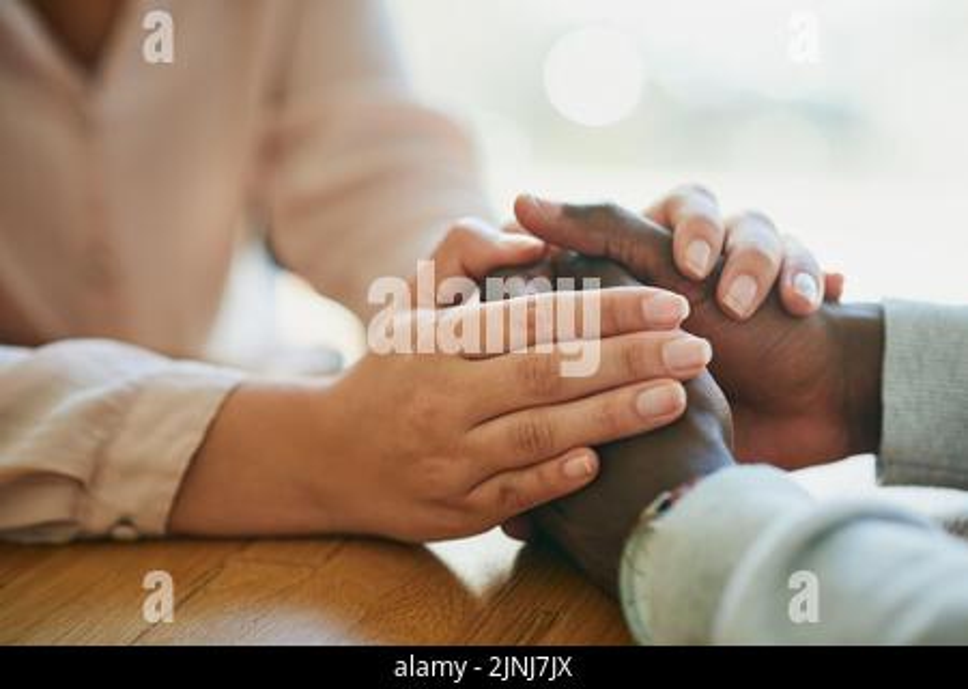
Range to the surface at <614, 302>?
I'd estimate 74.6 cm.
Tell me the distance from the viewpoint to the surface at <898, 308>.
The surface at <898, 308> sits about 83.5 cm away.
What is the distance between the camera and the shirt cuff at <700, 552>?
Roughly 63.5 cm from the viewpoint.
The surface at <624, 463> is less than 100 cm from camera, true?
Yes
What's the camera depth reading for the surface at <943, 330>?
Close to 82.2 cm.
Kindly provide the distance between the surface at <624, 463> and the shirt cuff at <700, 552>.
~9.3 cm
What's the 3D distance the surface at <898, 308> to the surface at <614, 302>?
16.9 cm
